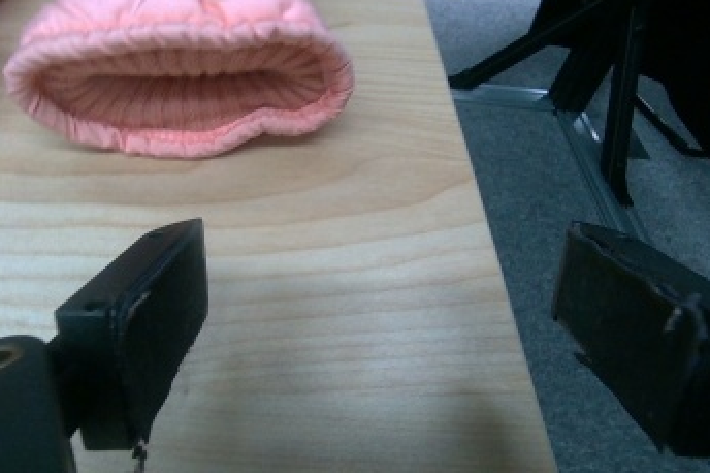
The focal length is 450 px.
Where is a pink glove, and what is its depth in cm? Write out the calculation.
Location: (164, 65)
Edge pixels: (7, 67), (349, 67)
Apparent span = 349 − 7 = 342 px
Actual span ≈ 9.7 cm
Distance = focal length × actual span / apparent span = 450 × 9.7 / 342 = 12.8 cm
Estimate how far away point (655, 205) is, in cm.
106.7
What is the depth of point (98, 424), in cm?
6.6
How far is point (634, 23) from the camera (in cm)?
98.1
